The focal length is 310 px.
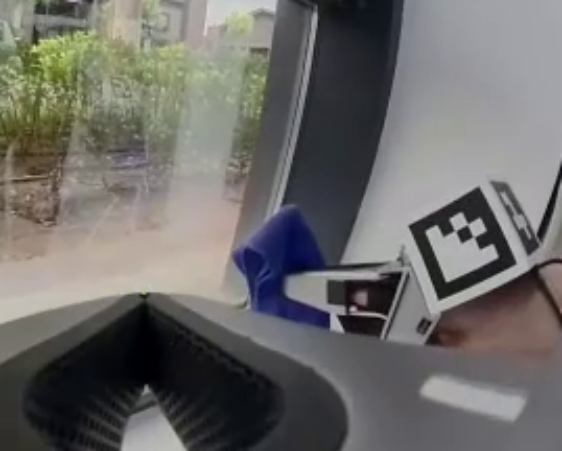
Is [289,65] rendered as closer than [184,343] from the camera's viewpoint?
No

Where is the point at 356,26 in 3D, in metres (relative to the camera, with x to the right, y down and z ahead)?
(0.128, -0.275, 0.423)

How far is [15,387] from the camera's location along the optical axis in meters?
0.048

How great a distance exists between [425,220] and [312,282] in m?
0.104

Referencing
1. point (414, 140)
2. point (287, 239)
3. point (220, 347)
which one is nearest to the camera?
point (220, 347)

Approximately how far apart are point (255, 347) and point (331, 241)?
0.477 meters

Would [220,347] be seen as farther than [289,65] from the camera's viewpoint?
No

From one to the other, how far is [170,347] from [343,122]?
44.9 centimetres

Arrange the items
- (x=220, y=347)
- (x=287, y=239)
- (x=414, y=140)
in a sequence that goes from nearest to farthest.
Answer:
(x=220, y=347) < (x=287, y=239) < (x=414, y=140)

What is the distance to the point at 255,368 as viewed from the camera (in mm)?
77

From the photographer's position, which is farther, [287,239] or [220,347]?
[287,239]

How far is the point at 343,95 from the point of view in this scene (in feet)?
1.541

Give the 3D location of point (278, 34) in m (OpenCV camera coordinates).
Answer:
(0.016, -0.308, 0.475)

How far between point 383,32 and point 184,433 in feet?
1.597

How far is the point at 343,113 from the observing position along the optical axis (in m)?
0.479

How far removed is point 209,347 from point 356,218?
46.9 cm

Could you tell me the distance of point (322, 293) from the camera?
10.69 inches

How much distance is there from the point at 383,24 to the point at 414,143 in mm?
170

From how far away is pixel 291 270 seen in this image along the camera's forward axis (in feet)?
0.997

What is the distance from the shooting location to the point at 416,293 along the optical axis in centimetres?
21.7

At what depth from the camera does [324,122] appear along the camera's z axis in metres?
0.498

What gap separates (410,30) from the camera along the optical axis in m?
0.418

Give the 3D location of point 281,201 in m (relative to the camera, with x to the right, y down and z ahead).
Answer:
(0.001, -0.041, 0.574)
